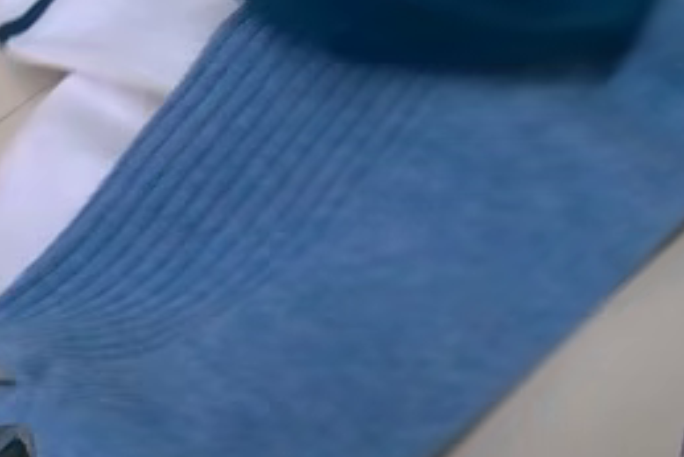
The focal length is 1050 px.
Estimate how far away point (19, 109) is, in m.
0.25
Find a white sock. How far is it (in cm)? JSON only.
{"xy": [114, 1], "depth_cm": 24.0}
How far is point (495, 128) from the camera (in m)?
0.18
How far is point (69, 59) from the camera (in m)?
0.23
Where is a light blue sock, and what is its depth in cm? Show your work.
Location: (331, 254)
Edge pixels: (213, 43), (519, 382)
Size in the image = sqrt((519 - 213)**2 + (382 - 43)**2) = 457 px
Real size ~ 7.8 cm
Depth = focal length * real size / size in the image = 1050 * 7.8 / 457 = 17.9 cm
